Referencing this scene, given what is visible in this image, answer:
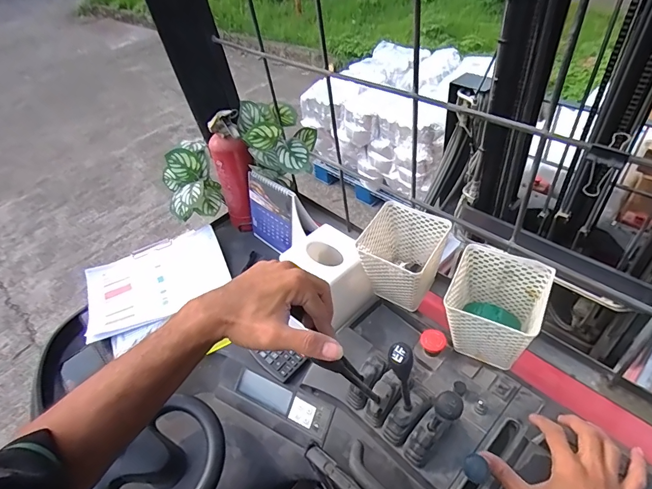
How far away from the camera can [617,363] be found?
1.73 meters

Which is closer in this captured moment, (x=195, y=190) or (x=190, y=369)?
(x=190, y=369)

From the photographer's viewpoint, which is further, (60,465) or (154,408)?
(154,408)

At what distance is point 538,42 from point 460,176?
2.221 ft

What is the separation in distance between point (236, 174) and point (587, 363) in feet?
2.44

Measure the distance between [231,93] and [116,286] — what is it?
1.651 ft

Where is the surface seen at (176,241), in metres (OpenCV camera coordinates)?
(-0.369, -0.008, 0.973)

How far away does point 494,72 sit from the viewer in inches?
54.20

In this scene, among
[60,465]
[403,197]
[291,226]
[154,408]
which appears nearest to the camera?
[60,465]

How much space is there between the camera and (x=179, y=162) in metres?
0.89

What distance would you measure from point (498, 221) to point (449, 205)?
0.24 meters

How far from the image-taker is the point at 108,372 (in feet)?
1.24

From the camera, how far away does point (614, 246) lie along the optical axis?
5.525 ft

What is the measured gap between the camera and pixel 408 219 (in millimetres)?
677

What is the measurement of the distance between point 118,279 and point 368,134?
2187 mm

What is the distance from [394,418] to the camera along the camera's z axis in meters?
0.55

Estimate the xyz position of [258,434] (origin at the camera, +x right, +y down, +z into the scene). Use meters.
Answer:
(-0.118, 0.331, 0.686)

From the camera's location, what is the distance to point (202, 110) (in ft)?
2.90

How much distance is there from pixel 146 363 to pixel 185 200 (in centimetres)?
60.2

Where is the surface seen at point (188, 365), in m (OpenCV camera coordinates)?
(-0.133, 0.117, 0.382)

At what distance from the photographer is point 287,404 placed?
2.230 feet

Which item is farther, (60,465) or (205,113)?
(205,113)

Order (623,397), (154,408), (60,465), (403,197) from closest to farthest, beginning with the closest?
(60,465), (154,408), (623,397), (403,197)
